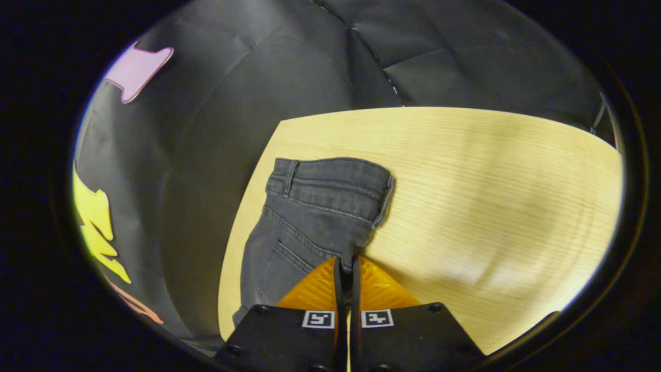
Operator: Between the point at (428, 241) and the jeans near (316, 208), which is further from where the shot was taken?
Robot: the jeans near (316, 208)
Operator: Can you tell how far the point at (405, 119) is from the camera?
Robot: 172 mm
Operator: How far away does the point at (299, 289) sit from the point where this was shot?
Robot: 94 mm
